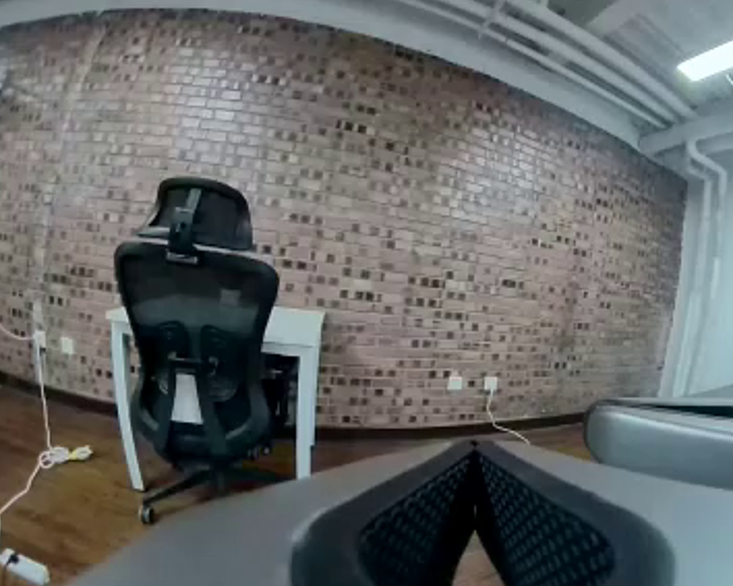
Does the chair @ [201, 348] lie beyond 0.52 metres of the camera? Yes.
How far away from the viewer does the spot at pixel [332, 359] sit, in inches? 68.9 inches.
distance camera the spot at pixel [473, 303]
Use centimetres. 177.8 centimetres.
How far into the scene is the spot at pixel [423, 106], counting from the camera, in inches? 64.8 inches.
